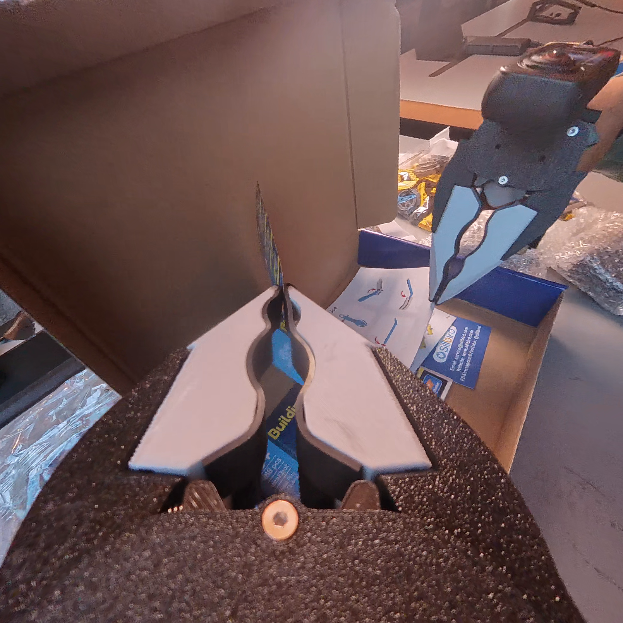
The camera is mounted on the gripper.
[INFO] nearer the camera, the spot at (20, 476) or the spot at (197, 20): The spot at (197, 20).
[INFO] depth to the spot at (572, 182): 235 millimetres.
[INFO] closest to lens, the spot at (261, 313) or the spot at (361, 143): The spot at (261, 313).
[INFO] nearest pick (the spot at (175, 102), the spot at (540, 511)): The spot at (175, 102).
